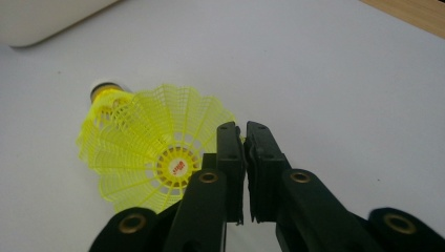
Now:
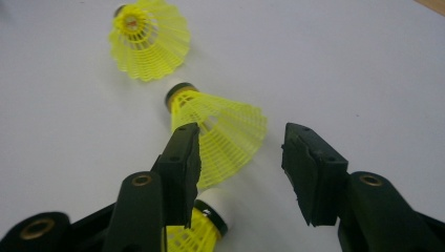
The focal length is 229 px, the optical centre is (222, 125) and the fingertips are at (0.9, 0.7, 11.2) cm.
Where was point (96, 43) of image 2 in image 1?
[71, 124]
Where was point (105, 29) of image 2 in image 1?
[82, 106]
